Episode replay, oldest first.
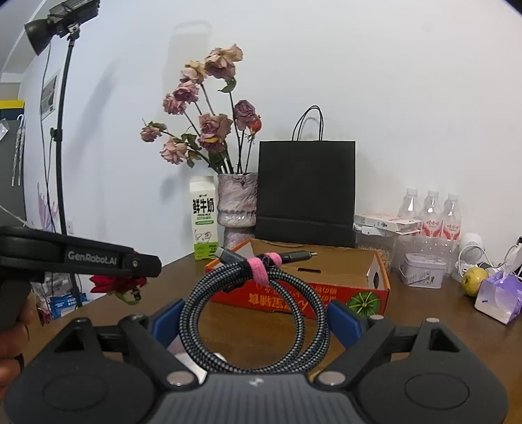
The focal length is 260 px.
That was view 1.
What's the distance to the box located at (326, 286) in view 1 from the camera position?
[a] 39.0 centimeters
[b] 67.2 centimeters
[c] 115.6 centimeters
a
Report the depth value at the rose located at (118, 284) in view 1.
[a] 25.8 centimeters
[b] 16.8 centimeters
b
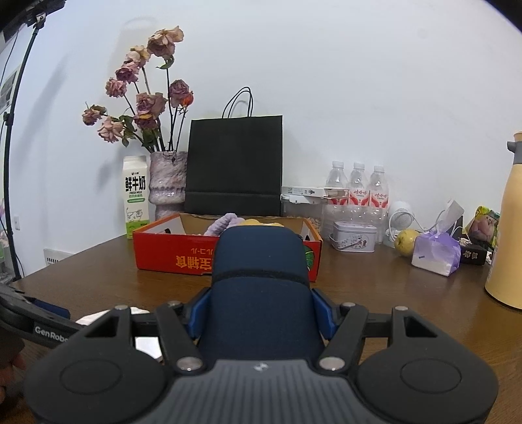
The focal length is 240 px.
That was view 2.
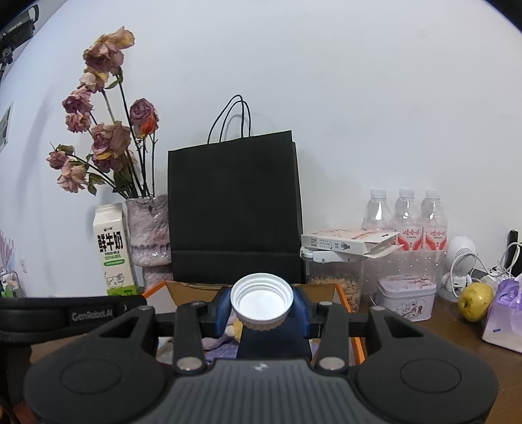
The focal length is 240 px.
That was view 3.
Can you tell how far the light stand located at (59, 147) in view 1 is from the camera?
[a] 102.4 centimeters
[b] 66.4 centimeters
b
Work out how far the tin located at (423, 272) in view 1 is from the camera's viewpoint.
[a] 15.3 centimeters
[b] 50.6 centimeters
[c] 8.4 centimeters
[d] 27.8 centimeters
b
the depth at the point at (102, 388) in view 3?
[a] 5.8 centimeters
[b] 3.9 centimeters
b
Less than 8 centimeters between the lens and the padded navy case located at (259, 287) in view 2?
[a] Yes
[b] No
b
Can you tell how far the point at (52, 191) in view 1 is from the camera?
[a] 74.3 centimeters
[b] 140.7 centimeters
b
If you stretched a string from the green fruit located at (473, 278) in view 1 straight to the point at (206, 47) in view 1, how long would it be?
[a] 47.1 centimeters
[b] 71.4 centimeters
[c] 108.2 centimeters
c
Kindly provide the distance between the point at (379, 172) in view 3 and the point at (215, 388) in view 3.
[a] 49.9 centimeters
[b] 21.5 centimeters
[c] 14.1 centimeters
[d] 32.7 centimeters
a
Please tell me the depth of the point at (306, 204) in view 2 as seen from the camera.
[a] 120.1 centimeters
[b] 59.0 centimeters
b
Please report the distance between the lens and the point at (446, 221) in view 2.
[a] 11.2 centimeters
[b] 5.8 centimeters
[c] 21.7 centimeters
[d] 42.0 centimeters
d
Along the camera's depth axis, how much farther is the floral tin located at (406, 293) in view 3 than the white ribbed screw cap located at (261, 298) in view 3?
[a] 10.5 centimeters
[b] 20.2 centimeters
b
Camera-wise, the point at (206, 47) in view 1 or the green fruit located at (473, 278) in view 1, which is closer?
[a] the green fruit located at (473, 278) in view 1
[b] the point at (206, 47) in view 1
a
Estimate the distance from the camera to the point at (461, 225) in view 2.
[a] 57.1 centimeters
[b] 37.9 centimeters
a
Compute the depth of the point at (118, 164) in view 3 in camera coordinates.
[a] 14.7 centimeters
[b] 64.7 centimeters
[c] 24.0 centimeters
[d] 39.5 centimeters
d
